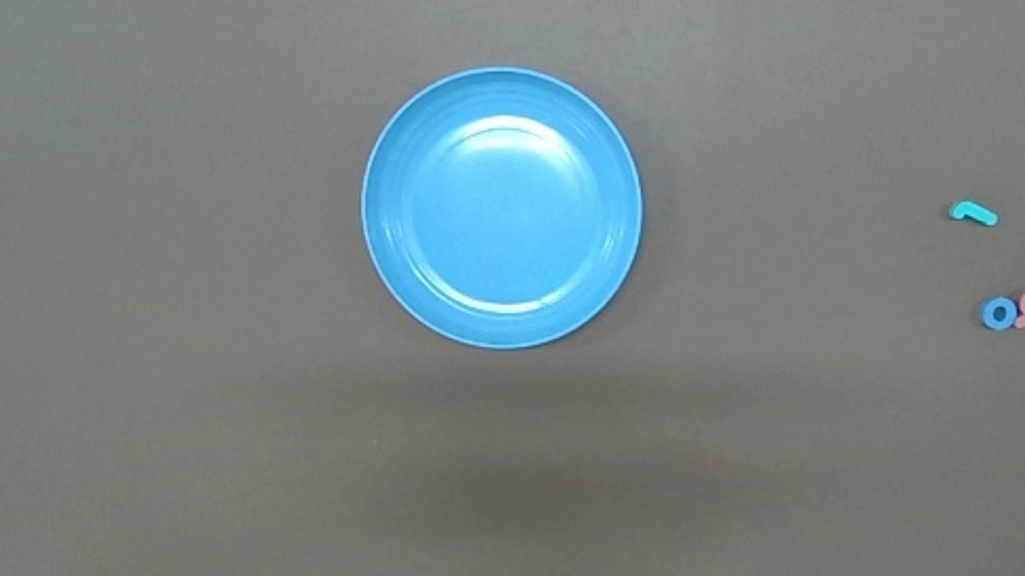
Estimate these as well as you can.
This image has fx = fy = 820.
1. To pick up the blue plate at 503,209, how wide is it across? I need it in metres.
Probably around 0.199 m.
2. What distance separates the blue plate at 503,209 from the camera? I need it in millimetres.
Depth: 591 mm.
